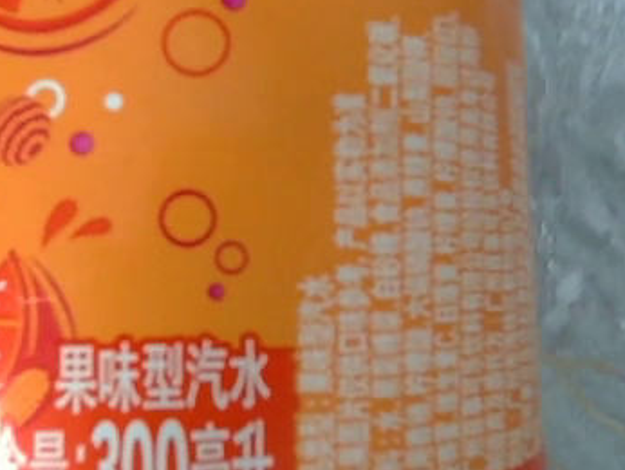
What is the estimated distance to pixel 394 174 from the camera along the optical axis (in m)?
0.065

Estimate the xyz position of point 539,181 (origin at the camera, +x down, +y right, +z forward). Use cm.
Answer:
(-1.4, 5.8, 18.9)

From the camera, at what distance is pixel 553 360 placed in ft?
0.583

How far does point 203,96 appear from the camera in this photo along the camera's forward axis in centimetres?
5.8

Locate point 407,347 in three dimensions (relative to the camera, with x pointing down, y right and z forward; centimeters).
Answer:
(1.0, 0.8, 6.2)

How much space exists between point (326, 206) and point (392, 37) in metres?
0.017

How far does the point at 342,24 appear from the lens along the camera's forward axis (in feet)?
0.207

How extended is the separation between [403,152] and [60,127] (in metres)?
0.030

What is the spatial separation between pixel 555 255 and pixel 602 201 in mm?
19

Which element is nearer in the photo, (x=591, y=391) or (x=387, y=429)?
(x=387, y=429)

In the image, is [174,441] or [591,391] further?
[591,391]

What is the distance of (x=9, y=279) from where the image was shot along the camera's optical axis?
5.4 centimetres

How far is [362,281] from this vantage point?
61mm

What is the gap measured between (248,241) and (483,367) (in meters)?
0.026

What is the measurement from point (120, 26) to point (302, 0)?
1.6 centimetres

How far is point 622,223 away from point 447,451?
5.52 inches

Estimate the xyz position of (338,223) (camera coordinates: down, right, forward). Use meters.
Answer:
(-0.001, 0.002, 0.061)

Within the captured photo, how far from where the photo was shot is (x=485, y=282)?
0.069 metres

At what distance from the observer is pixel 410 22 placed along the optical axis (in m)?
0.067

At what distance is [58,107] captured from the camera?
0.056 metres
